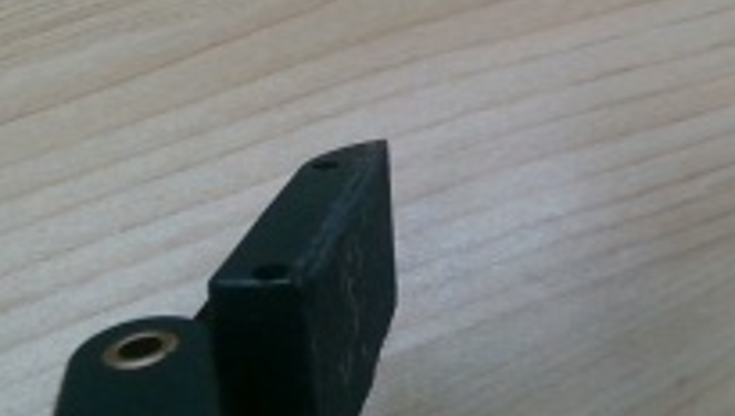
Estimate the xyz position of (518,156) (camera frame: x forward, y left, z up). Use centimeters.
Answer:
(13.8, -2.7, 0.9)

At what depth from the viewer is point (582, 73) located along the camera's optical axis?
0.145 m

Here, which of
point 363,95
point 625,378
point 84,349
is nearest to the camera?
point 84,349

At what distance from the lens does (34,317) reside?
13.2cm

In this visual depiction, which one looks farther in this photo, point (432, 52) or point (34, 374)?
point (432, 52)

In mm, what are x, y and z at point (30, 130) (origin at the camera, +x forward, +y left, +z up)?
(149, 58, 14)

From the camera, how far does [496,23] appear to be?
15.3 centimetres

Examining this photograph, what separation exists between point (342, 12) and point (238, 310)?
0.098 metres

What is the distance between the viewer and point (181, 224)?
13.7cm

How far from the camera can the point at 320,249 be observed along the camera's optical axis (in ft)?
0.252

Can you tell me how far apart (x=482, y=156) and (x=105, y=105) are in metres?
0.069

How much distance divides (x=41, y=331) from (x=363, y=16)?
0.079 meters

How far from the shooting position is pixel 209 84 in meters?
0.151

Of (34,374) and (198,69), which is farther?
(198,69)

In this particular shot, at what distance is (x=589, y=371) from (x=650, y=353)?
0.034 ft

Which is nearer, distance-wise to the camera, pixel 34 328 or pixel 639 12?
pixel 34 328

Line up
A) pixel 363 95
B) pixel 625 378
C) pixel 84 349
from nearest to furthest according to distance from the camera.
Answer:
pixel 84 349
pixel 625 378
pixel 363 95

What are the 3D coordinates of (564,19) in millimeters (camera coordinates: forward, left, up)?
(153, -40, 38)

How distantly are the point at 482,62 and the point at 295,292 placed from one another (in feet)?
0.295

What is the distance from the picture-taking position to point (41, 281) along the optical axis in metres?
0.135

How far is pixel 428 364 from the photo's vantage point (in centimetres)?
12.1

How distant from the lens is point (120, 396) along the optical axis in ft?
0.220
